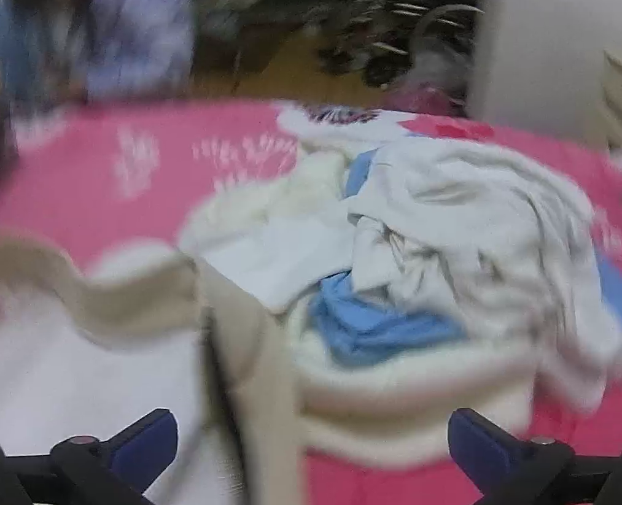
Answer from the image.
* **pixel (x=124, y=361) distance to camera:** 0.347 meters.
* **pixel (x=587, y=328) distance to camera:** 0.298 meters.
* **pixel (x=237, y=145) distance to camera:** 0.609 meters.
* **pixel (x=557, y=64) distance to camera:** 1.305 meters.
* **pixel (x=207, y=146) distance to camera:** 0.610 meters.
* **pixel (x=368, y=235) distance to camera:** 0.342 meters.
